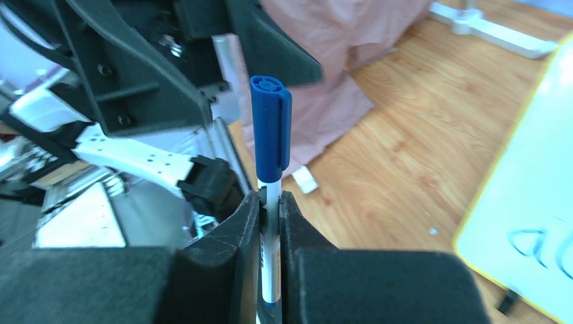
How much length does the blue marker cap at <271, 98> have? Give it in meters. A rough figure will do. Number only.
0.04

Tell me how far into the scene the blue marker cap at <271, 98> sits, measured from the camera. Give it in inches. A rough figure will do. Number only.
4

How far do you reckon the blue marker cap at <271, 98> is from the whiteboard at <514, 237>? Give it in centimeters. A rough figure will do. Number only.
36

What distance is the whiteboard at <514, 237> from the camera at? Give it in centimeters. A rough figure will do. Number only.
32

